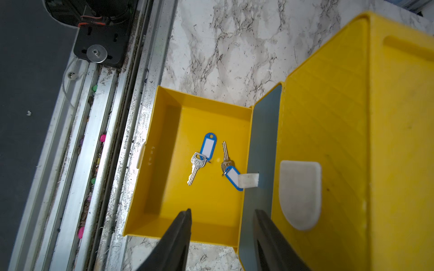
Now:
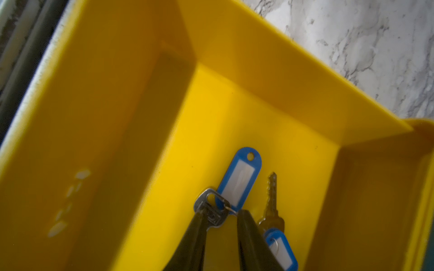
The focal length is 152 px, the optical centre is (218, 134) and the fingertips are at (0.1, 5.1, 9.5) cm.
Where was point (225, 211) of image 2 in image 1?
[204, 160]
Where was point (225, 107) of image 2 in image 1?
[197, 119]
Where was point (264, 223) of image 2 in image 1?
[224, 163]
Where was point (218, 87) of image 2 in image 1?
[192, 112]
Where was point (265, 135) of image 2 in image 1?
[217, 126]
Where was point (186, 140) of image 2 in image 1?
[183, 135]
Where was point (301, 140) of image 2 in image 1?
[235, 124]
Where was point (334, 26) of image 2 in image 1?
[243, 68]
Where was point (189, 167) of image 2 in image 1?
[186, 145]
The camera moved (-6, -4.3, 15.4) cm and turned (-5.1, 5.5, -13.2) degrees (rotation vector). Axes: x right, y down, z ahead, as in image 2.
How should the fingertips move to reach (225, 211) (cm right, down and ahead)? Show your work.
In image 1: (204, 160)
Lens distortion: small
Corrected for the turn = (204, 160) rotated by (5.1, -5.5, 13.2) degrees = (185, 141)
Disparity in y = 141 - 211 = -70 px
Pixels from centre = 141 - 134 = 7 px
Depth = (focal length · move down - pixels from centre · move ahead) / disparity = (152 · (-4.3) - 7 · 15.4) / (-70) = (-653.6 - 107.8) / (-70) = -761.4 / (-70) = 10.9 cm
Right of the camera ≈ 0.5 cm
Down from the camera ≈ 5.2 cm
Offset = (right, down, depth) - fingertips = (0.5, 5.2, 10.9) - (0.1, 5.1, 9.5) = (0.4, 0.1, 1.4) cm
Is that point where the fingertips would close? maybe
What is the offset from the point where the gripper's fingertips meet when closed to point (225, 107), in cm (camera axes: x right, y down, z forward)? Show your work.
In image 1: (197, 119)
Lens distortion: small
Corrected for the turn = (197, 119) rotated by (5.1, -5.5, 13.2) degrees = (187, 99)
Disparity in x = 187 - 225 = -38 px
Pixels from centre = 187 - 218 = -31 px
Depth = (focal length · move right - pixels from centre · move ahead) / disparity = (152 · (-6) - (-31) · 15.4) / (-38) = (-912 - (-477.4)) / (-38) = -434.6 / (-38) = 11.4 cm
Right of the camera = (x - centre x) · depth / focal length = (225 - 218) · 11.4 / 152 = 0.5 cm
Down from the camera = (y - centre y) · depth / focal length = (107 - 134) · 11.4 / 152 = -2.0 cm
Offset = (right, down, depth) - fingertips = (0.5, -2.0, 11.4) - (0.1, 5.1, 9.5) = (0.4, -7.1, 1.9) cm
Is that point where the fingertips would close? no
